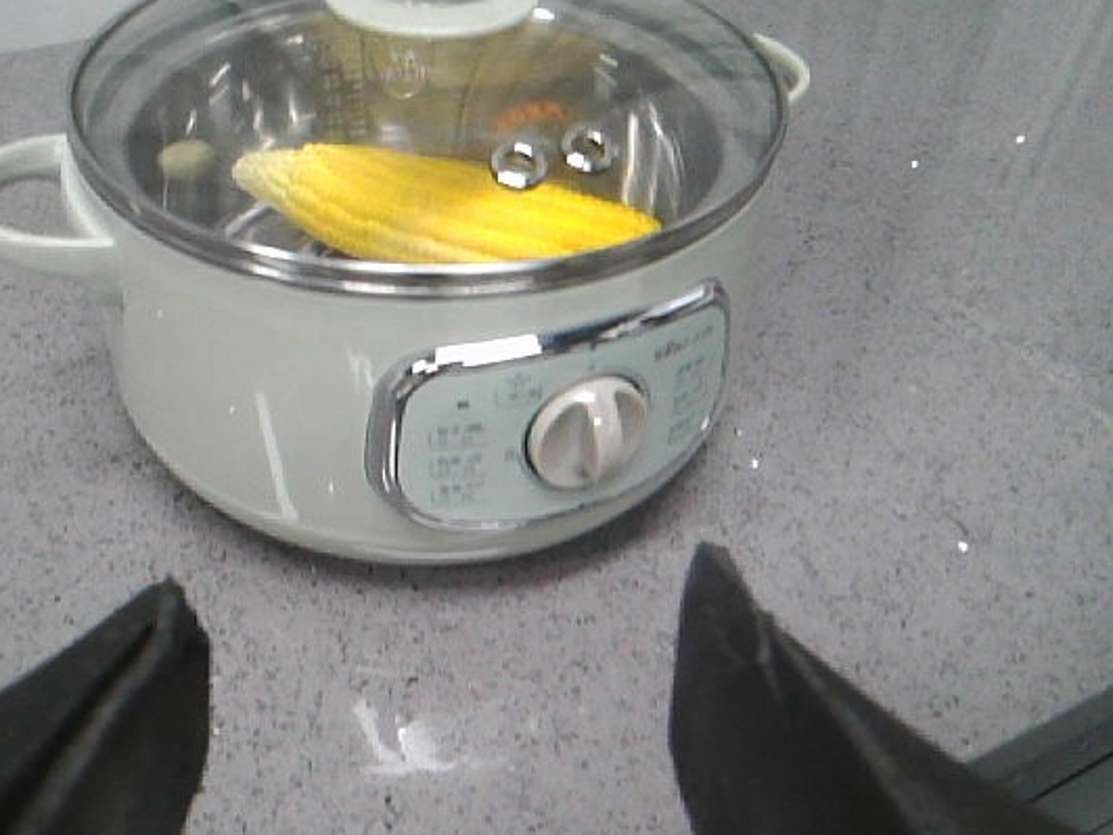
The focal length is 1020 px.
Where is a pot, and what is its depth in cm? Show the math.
Location: (434, 413)
Opposite edges: (36, 268), (747, 268)
Size in the image = 747 - 36 = 711 px
Real size ≈ 21.9 cm
Depth = focal length * real size / size in the image = 1020 * 21.9 / 711 = 31.4 cm
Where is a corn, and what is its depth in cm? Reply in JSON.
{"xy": [377, 204], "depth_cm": 38.8}
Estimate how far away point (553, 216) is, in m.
0.369
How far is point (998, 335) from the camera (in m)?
0.471
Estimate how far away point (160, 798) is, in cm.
9.6
